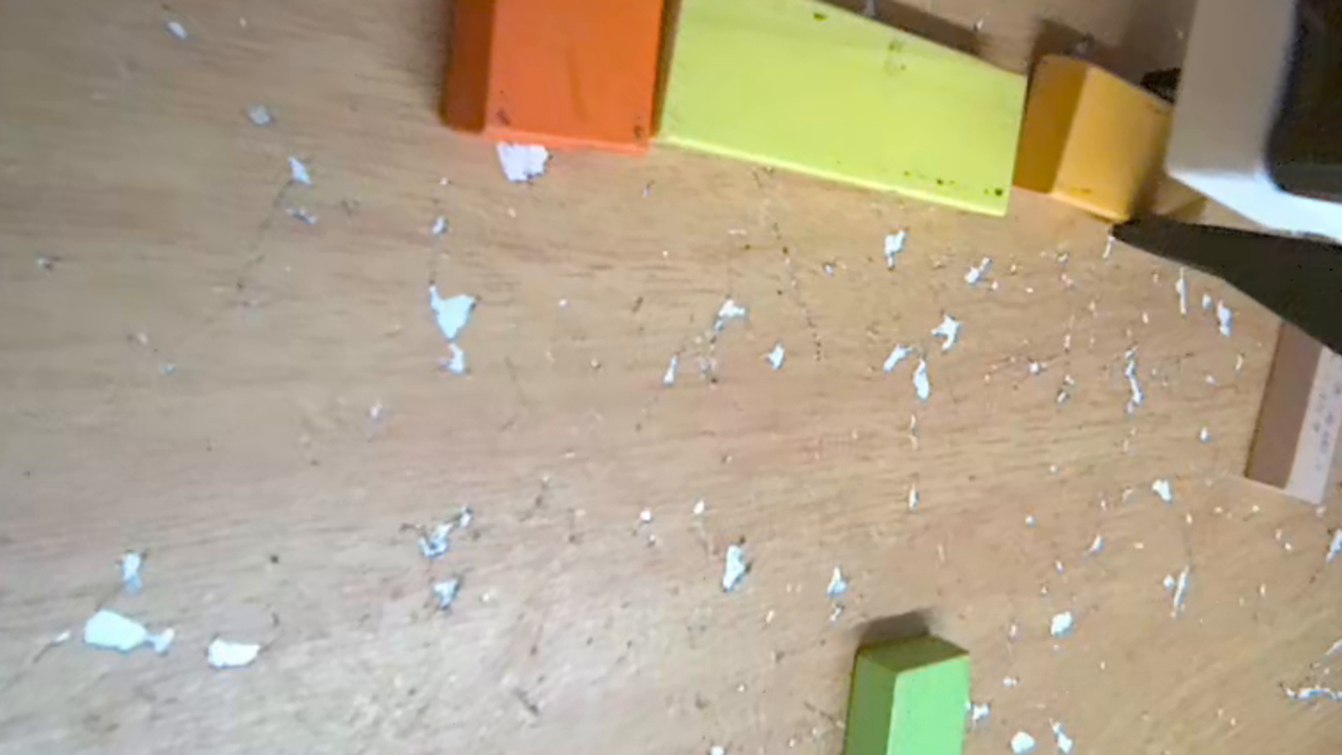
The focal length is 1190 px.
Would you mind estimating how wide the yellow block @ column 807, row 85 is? I'd put it at 1.1 inches.
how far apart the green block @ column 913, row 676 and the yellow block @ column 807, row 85 Close to 4.9 inches.
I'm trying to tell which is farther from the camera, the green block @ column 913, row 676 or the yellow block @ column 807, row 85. The green block is further.
